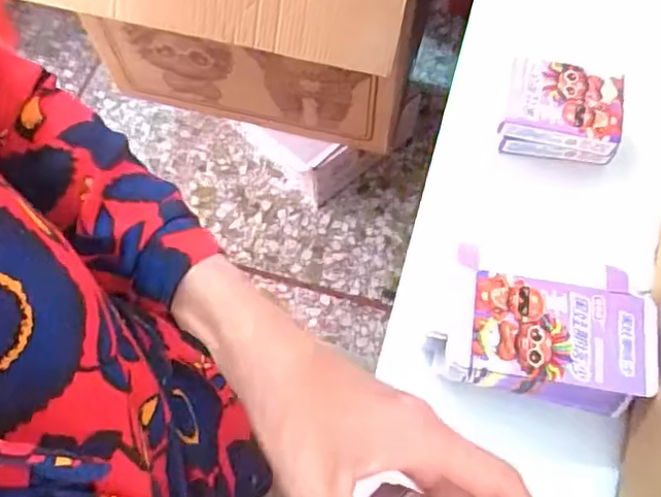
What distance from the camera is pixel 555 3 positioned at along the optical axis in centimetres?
62.9

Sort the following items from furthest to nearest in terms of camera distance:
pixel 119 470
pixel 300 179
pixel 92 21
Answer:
pixel 300 179, pixel 92 21, pixel 119 470

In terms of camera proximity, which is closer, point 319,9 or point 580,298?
point 580,298

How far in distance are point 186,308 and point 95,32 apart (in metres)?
0.803

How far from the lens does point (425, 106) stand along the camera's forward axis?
4.130 ft

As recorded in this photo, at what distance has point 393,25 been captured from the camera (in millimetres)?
676

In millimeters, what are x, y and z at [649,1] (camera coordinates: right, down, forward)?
(313, -242, 583)

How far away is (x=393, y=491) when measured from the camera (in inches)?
10.86

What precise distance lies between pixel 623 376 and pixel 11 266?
0.346 meters

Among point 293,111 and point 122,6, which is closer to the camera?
point 122,6

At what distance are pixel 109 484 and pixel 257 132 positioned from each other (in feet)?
2.941

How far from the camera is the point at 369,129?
100.2cm

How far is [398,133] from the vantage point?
1234mm

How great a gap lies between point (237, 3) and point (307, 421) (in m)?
0.601

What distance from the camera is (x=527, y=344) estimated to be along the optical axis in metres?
0.375

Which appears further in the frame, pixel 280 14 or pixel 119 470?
pixel 280 14

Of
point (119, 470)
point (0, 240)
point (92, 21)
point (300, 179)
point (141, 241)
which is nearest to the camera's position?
point (0, 240)

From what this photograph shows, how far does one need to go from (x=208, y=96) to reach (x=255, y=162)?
0.207 metres

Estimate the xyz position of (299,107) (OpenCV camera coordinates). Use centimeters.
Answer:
(-5.2, -23.4, 98.7)

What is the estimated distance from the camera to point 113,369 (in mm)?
251

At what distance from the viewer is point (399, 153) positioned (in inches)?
48.21

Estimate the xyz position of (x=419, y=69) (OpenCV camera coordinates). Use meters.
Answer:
(0.192, -0.385, 1.278)

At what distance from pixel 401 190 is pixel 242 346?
975 mm
